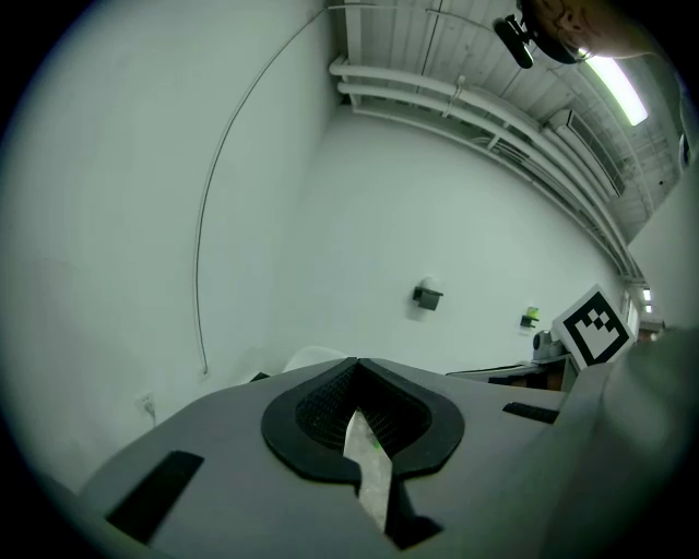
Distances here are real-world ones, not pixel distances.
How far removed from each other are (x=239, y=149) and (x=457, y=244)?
4.775ft

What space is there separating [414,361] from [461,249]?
94.5cm

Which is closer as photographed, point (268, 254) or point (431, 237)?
point (268, 254)

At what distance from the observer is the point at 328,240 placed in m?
1.18

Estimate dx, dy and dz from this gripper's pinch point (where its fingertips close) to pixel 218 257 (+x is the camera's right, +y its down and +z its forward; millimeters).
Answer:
(-600, -143, 500)

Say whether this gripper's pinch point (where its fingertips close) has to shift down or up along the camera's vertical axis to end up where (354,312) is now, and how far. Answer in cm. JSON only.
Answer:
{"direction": "down", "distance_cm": 20.1}

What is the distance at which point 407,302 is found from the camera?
3.815ft

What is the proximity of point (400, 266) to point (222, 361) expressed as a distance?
4.191 ft

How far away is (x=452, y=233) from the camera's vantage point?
3.765 feet

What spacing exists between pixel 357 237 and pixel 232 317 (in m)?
0.94

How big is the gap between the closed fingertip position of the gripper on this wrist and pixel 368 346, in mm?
1161

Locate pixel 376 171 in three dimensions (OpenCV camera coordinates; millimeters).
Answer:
(176, -829, 1166)

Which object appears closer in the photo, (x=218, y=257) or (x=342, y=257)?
(x=218, y=257)

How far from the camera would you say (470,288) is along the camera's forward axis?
1.15 m

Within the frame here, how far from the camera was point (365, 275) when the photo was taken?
1.17 metres

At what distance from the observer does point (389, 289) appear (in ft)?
3.83

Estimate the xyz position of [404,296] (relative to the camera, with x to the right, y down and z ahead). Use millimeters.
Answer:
(367, 137, 1163)

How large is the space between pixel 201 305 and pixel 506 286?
6.705 ft

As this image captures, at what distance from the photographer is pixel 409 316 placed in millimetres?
1163

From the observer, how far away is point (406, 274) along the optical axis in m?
1.16

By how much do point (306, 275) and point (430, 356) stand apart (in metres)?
1.14

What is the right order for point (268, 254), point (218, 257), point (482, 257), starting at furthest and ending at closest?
point (482, 257), point (268, 254), point (218, 257)

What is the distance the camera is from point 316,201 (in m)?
1.18

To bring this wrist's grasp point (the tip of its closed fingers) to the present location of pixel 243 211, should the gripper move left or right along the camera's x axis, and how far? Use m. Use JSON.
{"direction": "left", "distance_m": 0.540}

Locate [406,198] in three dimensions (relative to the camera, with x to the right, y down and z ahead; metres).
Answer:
(0.403, -0.604, 1.159)

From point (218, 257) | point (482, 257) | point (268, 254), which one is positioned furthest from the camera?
point (482, 257)

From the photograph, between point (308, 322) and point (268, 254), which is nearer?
point (268, 254)
